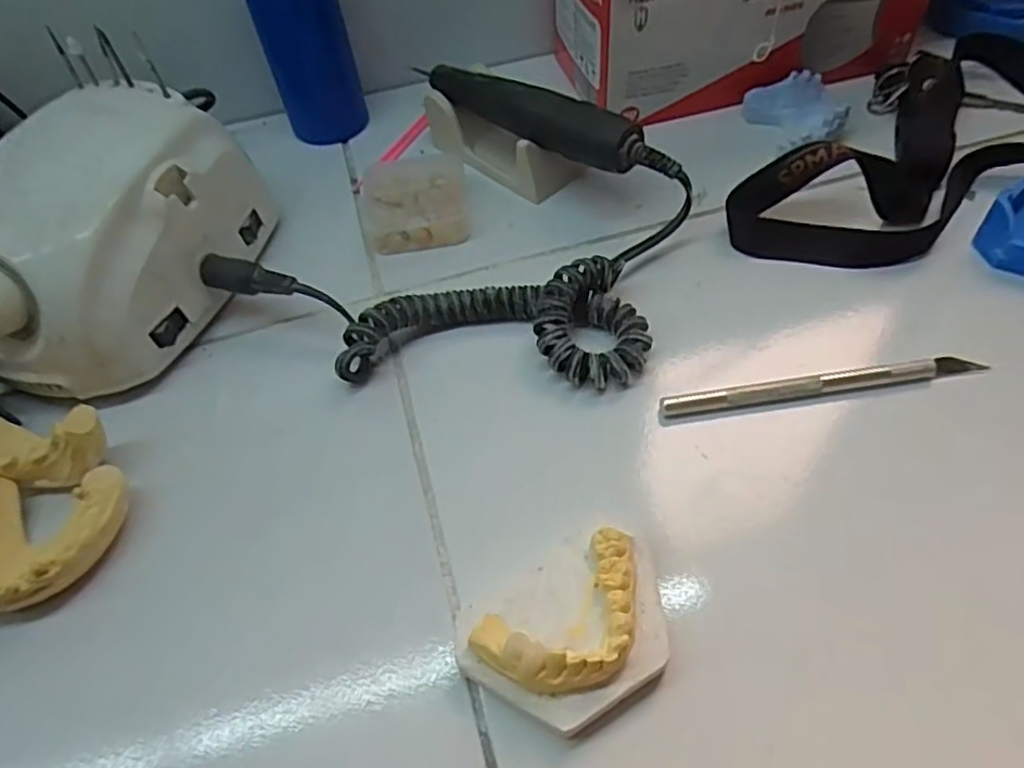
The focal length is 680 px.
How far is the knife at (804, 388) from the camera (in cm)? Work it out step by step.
Opposite edges: (658, 411), (979, 363)
Physical size parallel to the image plane: about 13.8 cm
Apparent size = sqrt((979 - 658)^2 + (411 - 363)^2) = 325 px
Depth = focal length * physical size / apparent size = 680 * 13.8 / 325 = 28.9 cm
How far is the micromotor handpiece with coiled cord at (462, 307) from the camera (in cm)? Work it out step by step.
Opposite edges: (205, 259), (638, 256)
Physical size parallel to the image plane: about 21.8 cm
Apparent size = sqrt((638 - 205)^2 + (259 - 256)^2) = 433 px
Depth = focal length * physical size / apparent size = 680 * 21.8 / 433 = 34.2 cm
